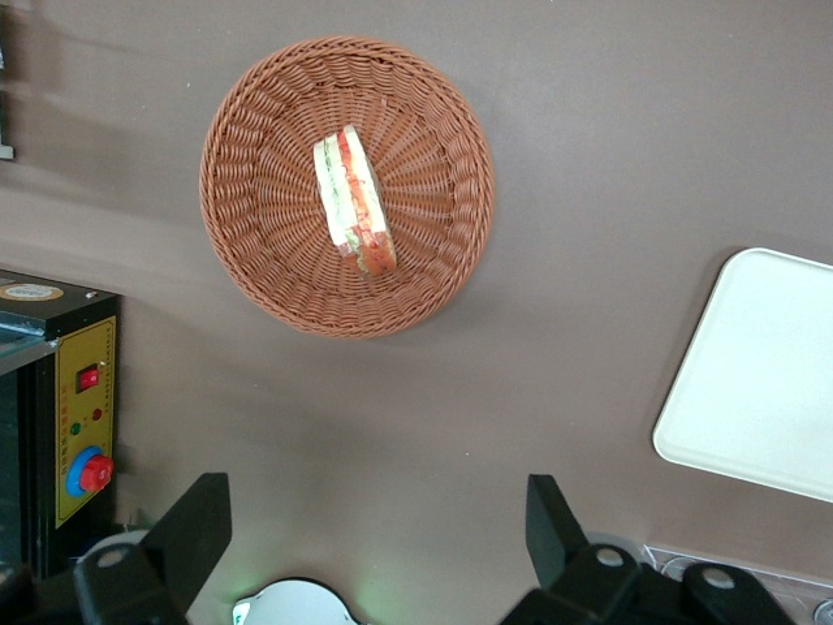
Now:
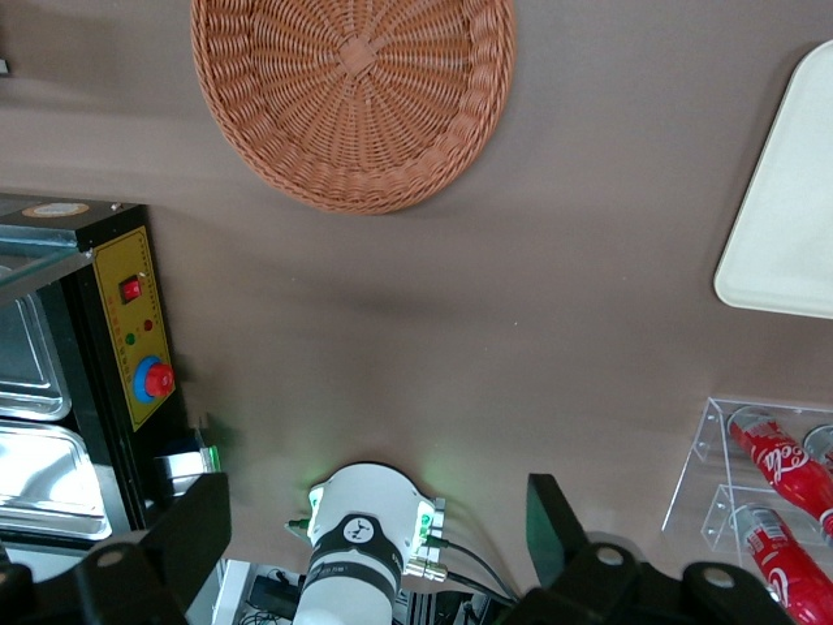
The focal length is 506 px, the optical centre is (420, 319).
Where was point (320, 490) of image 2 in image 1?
[246, 605]
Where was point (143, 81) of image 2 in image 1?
[145, 186]
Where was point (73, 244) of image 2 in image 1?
[40, 332]
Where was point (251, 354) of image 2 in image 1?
[199, 453]
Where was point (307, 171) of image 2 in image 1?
[287, 289]
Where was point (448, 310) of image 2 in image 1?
[404, 433]
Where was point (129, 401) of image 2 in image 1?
[58, 495]
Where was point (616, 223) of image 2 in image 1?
[568, 372]
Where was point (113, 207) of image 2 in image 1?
[89, 295]
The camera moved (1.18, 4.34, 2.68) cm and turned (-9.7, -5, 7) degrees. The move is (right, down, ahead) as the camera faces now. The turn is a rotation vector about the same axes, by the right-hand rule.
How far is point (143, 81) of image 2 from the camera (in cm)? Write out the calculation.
In image 1: (145, 186)
Lens distortion: small
Without the rotation = (145, 186) rotated by (9.7, 5, -7) degrees = (168, 131)
Disparity in y = 131 - 81 = 50 px
Pixels from centre = 131 - 319 = -188 px
Depth = (focal length * move down - pixels from centre * move ahead) / disparity = (506 * 4.34 - (-188) * 2.68) / 50 = (2196.04 - (-503.84)) / 50 = 2699.88 / 50 = 54.0 cm
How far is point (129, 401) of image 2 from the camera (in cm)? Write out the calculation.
In image 1: (58, 495)
Lens distortion: small
Without the rotation = (58, 495) rotated by (9.7, 5, -7) degrees = (152, 433)
Disparity in y = 433 - 401 = 32 px
Pixels from centre = 433 - 319 = 114 px
Depth = (focal length * move down - pixels from centre * move ahead) / disparity = (506 * 4.34 - 114 * 2.68) / 32 = (2196.04 - 305.52) / 32 = 1890.52 / 32 = 59.1 cm
